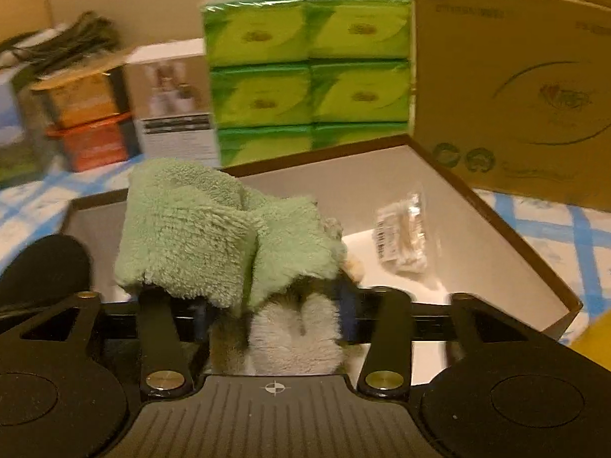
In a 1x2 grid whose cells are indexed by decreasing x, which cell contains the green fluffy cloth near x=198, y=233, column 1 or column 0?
column 1
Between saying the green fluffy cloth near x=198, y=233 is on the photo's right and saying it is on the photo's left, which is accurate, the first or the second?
the second
